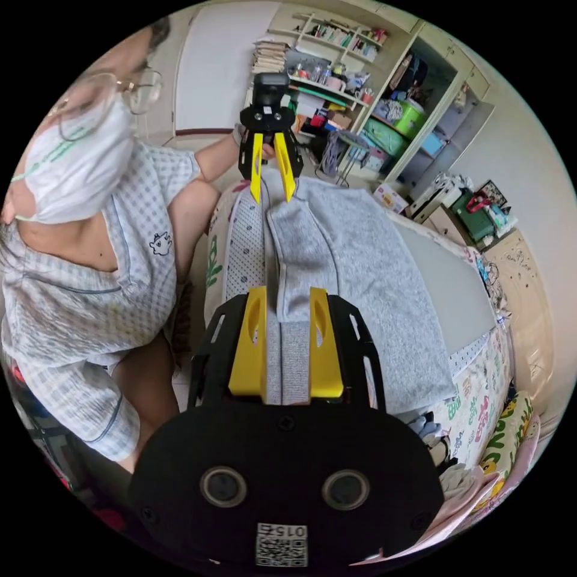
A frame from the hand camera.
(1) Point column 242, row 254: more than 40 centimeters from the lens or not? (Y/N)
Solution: N
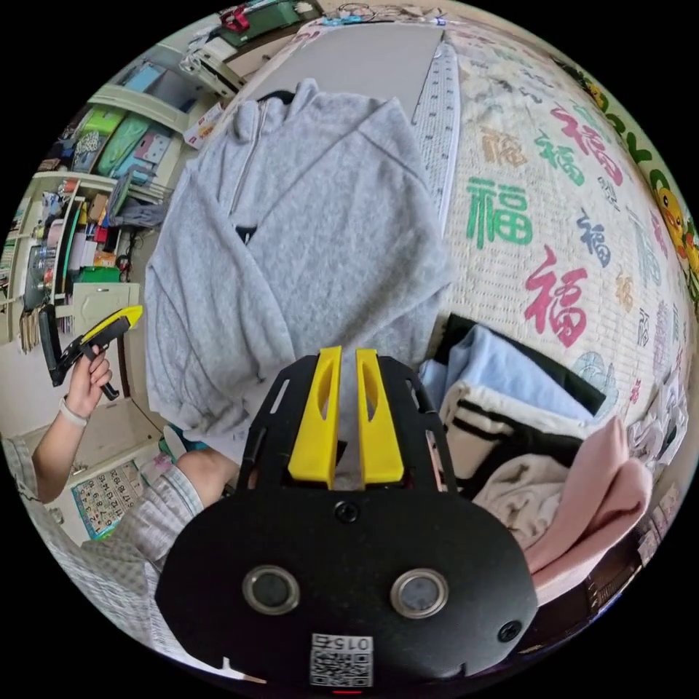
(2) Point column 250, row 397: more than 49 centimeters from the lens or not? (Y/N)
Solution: N
